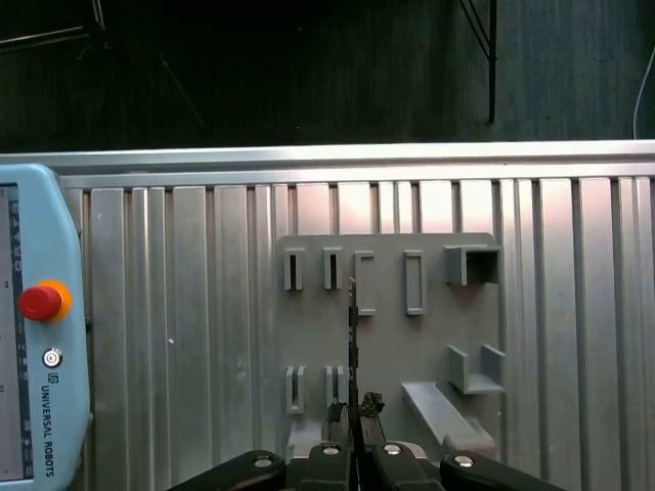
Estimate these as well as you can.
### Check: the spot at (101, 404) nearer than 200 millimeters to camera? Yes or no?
No

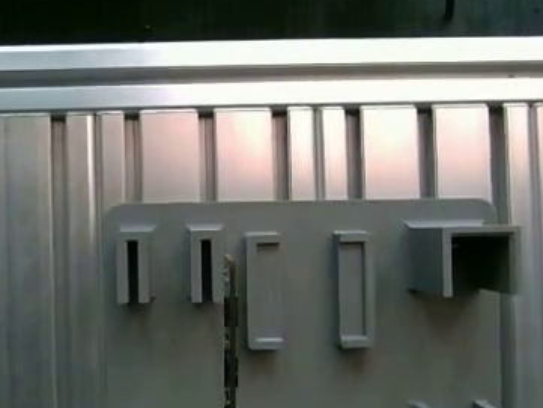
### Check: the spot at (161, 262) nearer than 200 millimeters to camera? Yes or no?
No

